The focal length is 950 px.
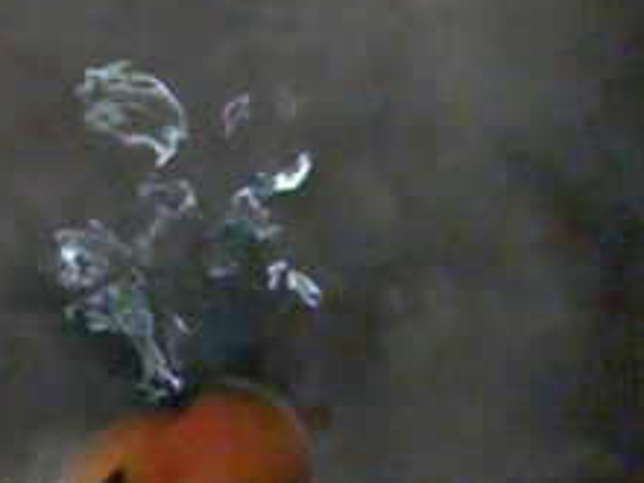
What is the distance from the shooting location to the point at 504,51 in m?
0.096

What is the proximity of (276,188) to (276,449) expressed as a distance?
2.5 cm

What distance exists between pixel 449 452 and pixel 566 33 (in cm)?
4.3

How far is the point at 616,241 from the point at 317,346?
31mm

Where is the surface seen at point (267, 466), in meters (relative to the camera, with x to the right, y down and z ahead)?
(-0.005, 0.021, 0.090)

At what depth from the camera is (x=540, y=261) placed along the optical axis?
0.098 meters

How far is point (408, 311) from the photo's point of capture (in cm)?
9.7

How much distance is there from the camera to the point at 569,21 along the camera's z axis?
96 millimetres

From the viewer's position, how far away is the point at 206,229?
95 millimetres

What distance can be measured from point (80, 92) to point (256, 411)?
0.036 meters

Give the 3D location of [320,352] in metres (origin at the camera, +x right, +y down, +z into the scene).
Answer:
(0.000, 0.011, 0.097)

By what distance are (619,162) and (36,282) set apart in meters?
0.059

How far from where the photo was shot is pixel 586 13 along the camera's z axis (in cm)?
9.6

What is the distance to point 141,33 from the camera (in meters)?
0.093

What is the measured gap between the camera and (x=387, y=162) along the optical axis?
0.096 meters

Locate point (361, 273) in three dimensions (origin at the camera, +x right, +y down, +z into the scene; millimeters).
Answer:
(4, 3, 96)

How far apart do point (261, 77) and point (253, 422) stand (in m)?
0.034

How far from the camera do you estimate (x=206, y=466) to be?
0.284ft
